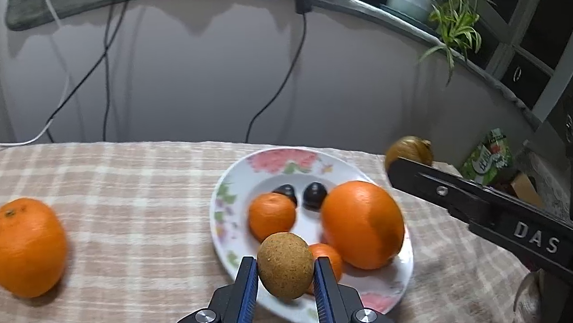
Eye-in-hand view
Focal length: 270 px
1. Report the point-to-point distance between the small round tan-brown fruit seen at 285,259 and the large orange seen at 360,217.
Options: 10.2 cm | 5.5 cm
10.2 cm
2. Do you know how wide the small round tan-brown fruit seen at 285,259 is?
2.4 cm
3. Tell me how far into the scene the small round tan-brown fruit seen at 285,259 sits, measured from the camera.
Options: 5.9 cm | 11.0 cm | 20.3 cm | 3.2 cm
11.0 cm
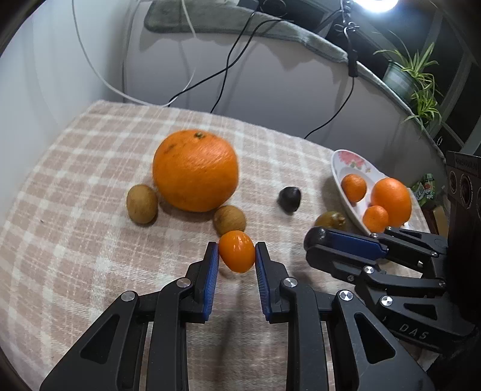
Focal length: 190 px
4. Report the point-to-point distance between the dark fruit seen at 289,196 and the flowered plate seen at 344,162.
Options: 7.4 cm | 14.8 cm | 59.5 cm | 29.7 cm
14.8 cm
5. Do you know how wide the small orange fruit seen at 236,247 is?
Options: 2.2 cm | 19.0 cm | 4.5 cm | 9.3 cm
2.2 cm
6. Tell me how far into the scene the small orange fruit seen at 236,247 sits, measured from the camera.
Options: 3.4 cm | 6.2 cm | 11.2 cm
11.2 cm
